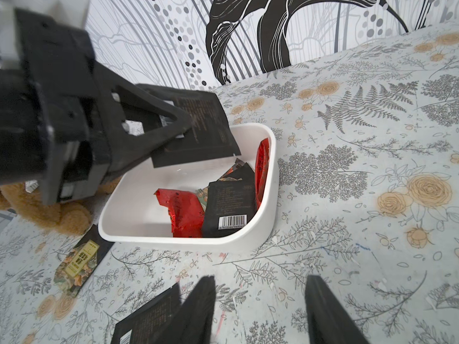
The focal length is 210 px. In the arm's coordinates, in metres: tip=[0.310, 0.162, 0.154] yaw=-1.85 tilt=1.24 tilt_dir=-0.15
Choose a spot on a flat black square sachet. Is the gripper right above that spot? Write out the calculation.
Flat black square sachet: at (210, 126)
Going straight down, the gripper lands at: (313, 334)
Offset right in the image ≈ -0.060 m
Offset up in the image ≈ 0.151 m
Image right, in the arm's axes = (cos(yaw), sin(yaw)) = (cos(-1.85), sin(-1.85)) = (-0.276, -0.961)
Image up, in the arm's axes = (-sin(yaw), cos(yaw)) = (0.961, -0.276)
Move = offset right * image right + offset up * image up = -0.060 * (-0.276, -0.961) + 0.151 * (0.961, -0.276) = (0.162, 0.016) m
Goal = tip + move = (0.310, 0.162) + (0.162, 0.016) = (0.472, 0.178) m
Length of the move = sqrt(0.162^2 + 0.016^2) = 0.163 m
Lined up (within 0.02 m)? 0.163 >= 0.02, so no
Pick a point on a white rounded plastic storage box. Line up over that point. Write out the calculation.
White rounded plastic storage box: at (190, 241)
Going straight down, the gripper lands at: (313, 334)
Offset right in the image ≈ -0.102 m
Offset up in the image ≈ 0.065 m
Image right, in the arm's axes = (cos(yaw), sin(yaw)) = (cos(-1.85), sin(-1.85)) = (-0.276, -0.961)
Image up, in the arm's axes = (-sin(yaw), cos(yaw)) = (0.961, -0.276)
Move = offset right * image right + offset up * image up = -0.102 * (-0.276, -0.961) + 0.065 * (0.961, -0.276) = (0.091, 0.080) m
Goal = tip + move = (0.310, 0.162) + (0.091, 0.080) = (0.401, 0.242) m
Length of the move = sqrt(0.091^2 + 0.080^2) = 0.121 m
Lined up already (within 0.02 m)? 0.121 >= 0.02, so no
